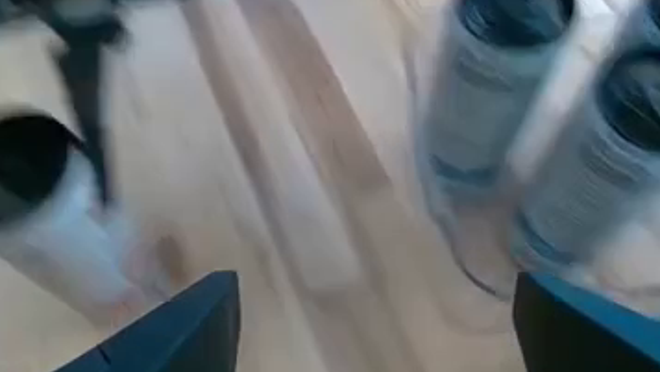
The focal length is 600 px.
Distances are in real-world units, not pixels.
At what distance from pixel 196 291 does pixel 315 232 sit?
29.5 cm

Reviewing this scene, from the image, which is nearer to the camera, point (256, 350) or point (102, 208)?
point (102, 208)

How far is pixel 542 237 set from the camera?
32.7cm

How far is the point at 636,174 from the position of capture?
0.803 ft

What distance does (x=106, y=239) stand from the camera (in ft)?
0.910

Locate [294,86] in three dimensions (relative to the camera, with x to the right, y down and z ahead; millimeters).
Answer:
(-26, -73, 440)

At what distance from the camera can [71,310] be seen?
36.8 cm

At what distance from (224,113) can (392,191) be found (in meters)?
0.133

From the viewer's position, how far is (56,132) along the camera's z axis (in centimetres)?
25.1

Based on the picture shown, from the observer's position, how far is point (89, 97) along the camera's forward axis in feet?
0.778

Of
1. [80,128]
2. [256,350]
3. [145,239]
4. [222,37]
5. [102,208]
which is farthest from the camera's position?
[222,37]

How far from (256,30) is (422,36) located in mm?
128

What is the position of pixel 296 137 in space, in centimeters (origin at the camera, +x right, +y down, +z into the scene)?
(-2.3, -3.4, 42.1)

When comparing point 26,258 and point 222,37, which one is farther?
point 222,37

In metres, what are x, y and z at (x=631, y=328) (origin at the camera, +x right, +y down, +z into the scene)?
(0.040, 0.019, 0.079)

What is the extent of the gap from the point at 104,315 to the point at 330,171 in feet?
0.558

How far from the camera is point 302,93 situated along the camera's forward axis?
43.7 cm

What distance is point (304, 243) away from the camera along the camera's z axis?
1.267 feet

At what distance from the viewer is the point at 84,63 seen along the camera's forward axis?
0.228m

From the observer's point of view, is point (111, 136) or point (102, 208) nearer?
point (102, 208)

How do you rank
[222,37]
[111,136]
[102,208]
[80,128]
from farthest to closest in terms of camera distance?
[222,37]
[111,136]
[102,208]
[80,128]

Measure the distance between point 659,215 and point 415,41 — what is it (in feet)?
0.685

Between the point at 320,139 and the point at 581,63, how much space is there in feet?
0.665
